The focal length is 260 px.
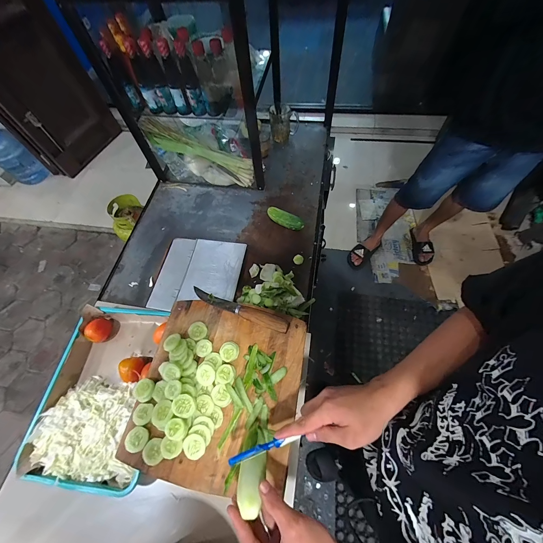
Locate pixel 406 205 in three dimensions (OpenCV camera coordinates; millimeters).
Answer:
(726, -355, 1394)

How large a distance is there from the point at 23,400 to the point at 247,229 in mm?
1775

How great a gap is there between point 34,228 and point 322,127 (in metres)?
2.383

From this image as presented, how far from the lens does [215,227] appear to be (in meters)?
0.833

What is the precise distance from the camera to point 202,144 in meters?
0.850

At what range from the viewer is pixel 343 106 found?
7.291ft

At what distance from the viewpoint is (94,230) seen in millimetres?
2011

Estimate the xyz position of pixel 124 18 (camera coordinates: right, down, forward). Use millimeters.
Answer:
(-371, -637, 653)

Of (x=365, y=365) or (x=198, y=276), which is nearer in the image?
(x=198, y=276)

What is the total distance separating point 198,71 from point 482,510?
84.2 cm

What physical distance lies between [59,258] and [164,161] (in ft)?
5.410

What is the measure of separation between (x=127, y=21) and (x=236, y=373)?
0.907 metres

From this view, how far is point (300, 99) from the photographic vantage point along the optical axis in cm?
246.5

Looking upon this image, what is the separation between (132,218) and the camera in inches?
60.09

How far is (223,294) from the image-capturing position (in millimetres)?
699

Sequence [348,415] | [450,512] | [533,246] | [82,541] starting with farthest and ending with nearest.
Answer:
[533,246] > [82,541] > [348,415] > [450,512]

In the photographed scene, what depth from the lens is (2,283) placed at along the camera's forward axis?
1.804 m

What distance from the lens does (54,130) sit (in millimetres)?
1949

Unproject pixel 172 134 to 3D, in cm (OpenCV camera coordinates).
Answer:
(-30.3, -42.1, 79.5)

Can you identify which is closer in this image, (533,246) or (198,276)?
(198,276)

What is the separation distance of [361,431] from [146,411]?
356 millimetres

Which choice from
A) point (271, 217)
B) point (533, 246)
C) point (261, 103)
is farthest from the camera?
point (533, 246)

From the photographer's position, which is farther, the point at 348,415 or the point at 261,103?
the point at 261,103
